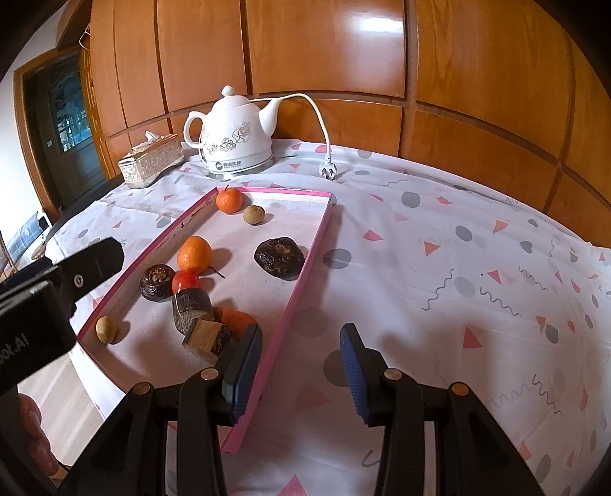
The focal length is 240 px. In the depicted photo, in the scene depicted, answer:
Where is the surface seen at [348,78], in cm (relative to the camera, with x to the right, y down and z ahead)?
(10.0, -38.7, 36.0)

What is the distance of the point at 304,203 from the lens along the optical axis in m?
0.314

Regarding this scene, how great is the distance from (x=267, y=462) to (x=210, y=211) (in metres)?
0.329

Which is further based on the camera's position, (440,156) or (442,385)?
(440,156)

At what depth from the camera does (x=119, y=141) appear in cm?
81.3

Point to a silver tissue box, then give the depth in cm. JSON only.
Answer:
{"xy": [150, 160], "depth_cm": 47.5}

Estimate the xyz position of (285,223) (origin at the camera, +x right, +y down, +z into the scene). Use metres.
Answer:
(-0.019, -0.055, 0.299)

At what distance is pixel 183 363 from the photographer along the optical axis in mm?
165

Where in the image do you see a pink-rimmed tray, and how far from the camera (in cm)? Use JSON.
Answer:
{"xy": [309, 259], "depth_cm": 20.9}

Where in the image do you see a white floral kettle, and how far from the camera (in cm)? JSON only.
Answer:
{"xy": [236, 141], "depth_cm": 39.0}

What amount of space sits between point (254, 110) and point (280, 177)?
0.560ft

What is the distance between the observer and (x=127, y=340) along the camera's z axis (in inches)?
6.96

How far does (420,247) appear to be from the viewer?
26.7cm

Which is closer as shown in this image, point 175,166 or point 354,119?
point 354,119

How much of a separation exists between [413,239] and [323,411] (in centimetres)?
23.4

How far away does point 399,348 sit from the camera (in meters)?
0.173

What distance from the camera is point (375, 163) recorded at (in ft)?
1.405

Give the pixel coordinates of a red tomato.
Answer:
(185,282)

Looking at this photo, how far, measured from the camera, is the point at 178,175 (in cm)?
49.4

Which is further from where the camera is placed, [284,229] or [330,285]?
[284,229]

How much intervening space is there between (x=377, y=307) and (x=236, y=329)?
0.123 meters
